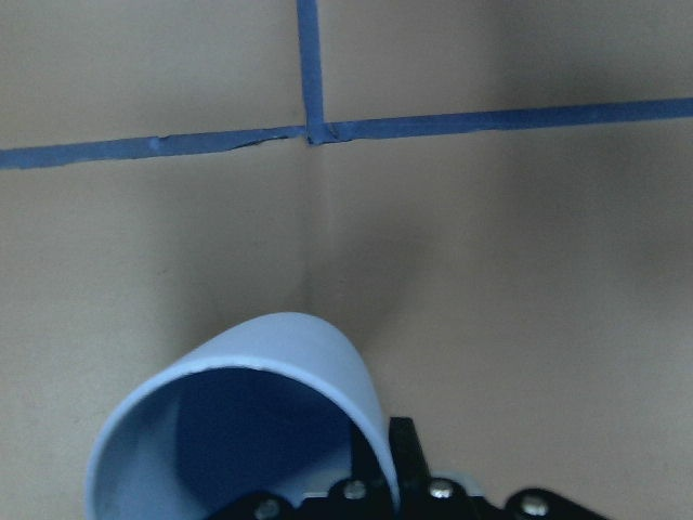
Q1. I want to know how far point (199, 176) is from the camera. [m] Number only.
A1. 0.244

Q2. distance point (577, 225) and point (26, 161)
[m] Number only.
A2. 0.273

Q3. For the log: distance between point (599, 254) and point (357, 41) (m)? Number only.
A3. 0.161

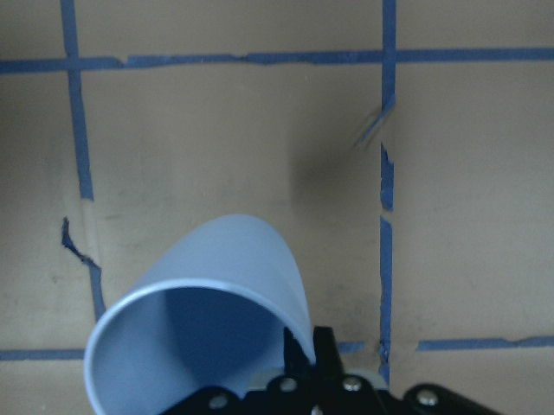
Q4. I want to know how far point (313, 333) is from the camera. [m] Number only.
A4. 0.152

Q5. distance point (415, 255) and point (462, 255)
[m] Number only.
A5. 0.039

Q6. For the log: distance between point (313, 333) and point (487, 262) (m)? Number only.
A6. 0.233

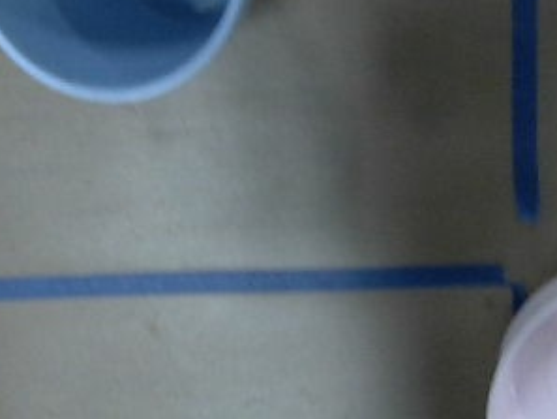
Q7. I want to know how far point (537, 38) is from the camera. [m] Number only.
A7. 0.330

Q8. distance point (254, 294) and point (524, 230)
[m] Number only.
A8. 0.117

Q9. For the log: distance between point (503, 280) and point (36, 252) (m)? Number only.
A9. 0.196

